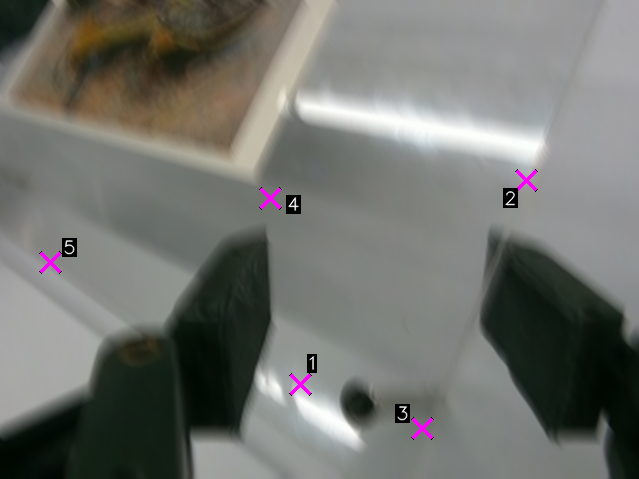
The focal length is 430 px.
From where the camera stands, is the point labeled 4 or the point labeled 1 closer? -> point labeled 1
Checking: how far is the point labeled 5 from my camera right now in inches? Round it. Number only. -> 10
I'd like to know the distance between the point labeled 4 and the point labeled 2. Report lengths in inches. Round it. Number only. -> 5
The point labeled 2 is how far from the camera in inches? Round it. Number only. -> 7
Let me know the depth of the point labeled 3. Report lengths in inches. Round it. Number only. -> 6
